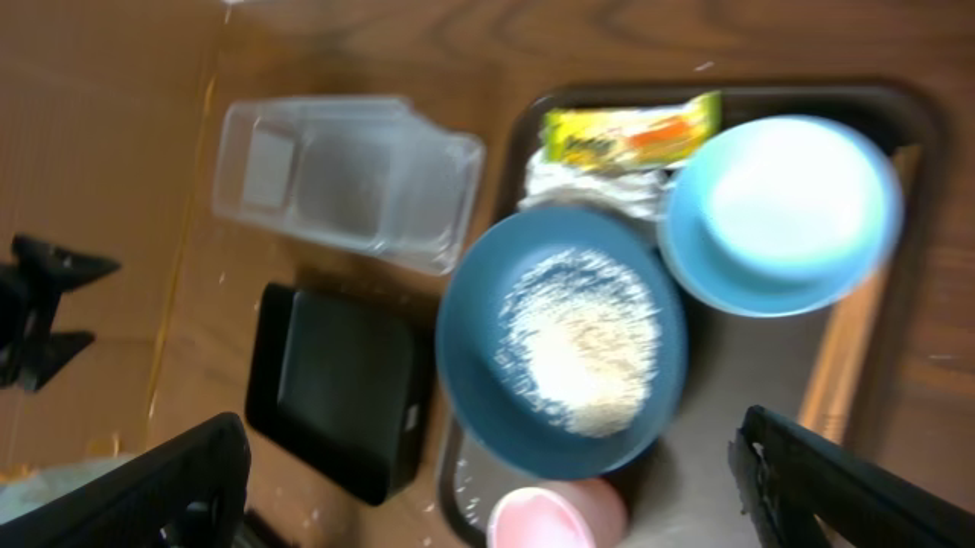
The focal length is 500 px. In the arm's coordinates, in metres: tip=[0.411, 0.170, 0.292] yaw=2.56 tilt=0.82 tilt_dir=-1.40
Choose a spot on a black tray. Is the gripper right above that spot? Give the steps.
Black tray: at (753, 355)
Going straight down, the gripper lands at: (744, 373)
Error right in the picture: about 0.006 m
Error up in the picture: about 0.012 m
Picture right, in the arm's axes = (cos(yaw), sin(yaw)) = (cos(2.56), sin(2.56)) = (-0.836, 0.549)
Picture up, in the arm's axes = (-sin(yaw), cos(yaw)) = (-0.549, -0.836)
Move = error right * picture right + error up * picture up = 0.006 * (-0.836, 0.549) + 0.012 * (-0.549, -0.836) = (-0.012, -0.007) m
Target = tip + move = (0.411, 0.170) + (-0.012, -0.007) = (0.399, 0.163) m
Length of the move = sqrt((-0.012)^2 + (-0.007)^2) = 0.014 m
Lined up (within 0.02 m)? 0.014 < 0.02, so yes
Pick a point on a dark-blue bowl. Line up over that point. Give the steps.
Dark-blue bowl: at (559, 455)
Going straight down, the gripper lands at: (744, 373)
Error right in the picture: about -0.129 m
Error up in the picture: about -0.067 m
Picture right, in the arm's axes = (cos(yaw), sin(yaw)) = (cos(2.56), sin(2.56)) = (-0.836, 0.549)
Picture up, in the arm's axes = (-sin(yaw), cos(yaw)) = (-0.549, -0.836)
Move = error right * picture right + error up * picture up = -0.129 * (-0.836, 0.549) + (-0.067) * (-0.549, -0.836) = (0.145, -0.015) m
Target = tip + move = (0.411, 0.170) + (0.145, -0.015) = (0.556, 0.155) m
Length of the move = sqrt(0.145^2 + (-0.015)^2) = 0.146 m
Lined up to begin with (within 0.02 m)? 0.146 >= 0.02, so no
